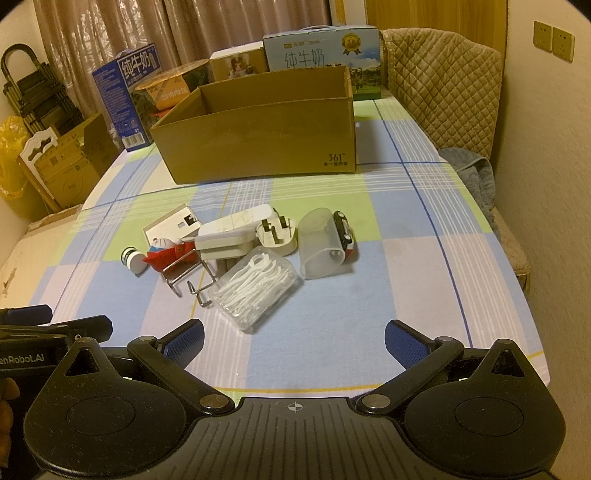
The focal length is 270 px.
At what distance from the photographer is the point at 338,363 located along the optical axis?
0.799 feet

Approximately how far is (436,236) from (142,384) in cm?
34.8

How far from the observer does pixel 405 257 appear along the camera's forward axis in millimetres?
308

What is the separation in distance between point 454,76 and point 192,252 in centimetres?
84.8

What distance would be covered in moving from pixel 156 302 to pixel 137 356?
278 millimetres

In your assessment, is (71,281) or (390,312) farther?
(71,281)

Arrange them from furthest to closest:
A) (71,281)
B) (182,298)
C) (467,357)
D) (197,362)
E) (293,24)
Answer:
1. (293,24)
2. (71,281)
3. (182,298)
4. (197,362)
5. (467,357)

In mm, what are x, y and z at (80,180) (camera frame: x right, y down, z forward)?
(-1081, -378, 1045)

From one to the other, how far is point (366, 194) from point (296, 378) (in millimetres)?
275

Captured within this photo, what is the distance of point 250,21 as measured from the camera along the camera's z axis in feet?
3.579

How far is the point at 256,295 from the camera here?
0.282 meters

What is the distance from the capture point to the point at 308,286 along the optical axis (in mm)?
304

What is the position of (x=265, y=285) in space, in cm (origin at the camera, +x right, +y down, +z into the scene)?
(-3.2, 3.1, 28.8)

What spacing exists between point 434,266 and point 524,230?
2.498ft

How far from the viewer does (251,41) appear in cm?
118.7

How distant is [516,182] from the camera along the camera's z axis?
70.7 centimetres

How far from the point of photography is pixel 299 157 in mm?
416

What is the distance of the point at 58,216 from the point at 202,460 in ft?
5.485

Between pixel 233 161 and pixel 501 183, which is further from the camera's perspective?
pixel 501 183

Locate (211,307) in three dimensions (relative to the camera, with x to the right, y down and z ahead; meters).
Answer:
(-0.096, 0.059, 0.305)

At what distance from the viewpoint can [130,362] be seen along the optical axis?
0.074m

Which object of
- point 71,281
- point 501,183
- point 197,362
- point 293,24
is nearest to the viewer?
point 197,362

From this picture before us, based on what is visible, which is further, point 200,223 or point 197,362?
point 200,223
